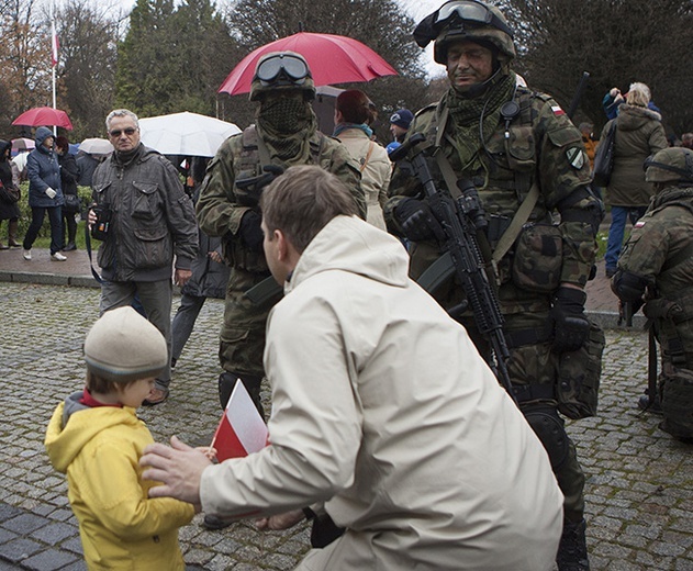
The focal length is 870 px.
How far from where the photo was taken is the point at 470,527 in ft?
6.32

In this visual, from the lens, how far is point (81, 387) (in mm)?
6457

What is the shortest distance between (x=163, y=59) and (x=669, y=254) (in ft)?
156

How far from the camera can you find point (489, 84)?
3699mm

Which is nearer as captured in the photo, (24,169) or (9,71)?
(24,169)

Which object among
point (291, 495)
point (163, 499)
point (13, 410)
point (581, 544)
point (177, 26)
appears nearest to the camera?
point (291, 495)

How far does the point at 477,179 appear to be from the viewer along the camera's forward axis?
373 cm

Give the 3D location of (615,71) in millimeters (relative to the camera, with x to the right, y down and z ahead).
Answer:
(6104, -4846, 19797)

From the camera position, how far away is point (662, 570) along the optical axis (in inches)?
138

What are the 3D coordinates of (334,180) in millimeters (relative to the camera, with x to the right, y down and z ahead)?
(-31, -272, 2264)

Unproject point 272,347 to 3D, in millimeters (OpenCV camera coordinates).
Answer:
(-164, 138, 1942)

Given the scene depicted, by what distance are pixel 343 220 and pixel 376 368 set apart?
40 cm

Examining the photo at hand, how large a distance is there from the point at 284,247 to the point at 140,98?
48.2 m

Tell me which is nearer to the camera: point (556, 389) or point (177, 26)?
point (556, 389)

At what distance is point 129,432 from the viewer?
251cm

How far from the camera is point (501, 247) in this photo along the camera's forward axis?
11.8 feet

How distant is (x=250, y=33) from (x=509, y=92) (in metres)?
25.8

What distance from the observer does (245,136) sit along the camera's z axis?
430 centimetres

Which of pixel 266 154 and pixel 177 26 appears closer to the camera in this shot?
pixel 266 154

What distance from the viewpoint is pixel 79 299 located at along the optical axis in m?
10.7

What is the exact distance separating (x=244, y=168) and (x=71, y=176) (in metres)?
11.3

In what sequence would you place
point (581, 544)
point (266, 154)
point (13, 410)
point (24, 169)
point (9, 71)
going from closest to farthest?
1. point (581, 544)
2. point (266, 154)
3. point (13, 410)
4. point (24, 169)
5. point (9, 71)

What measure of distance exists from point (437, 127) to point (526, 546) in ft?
7.34
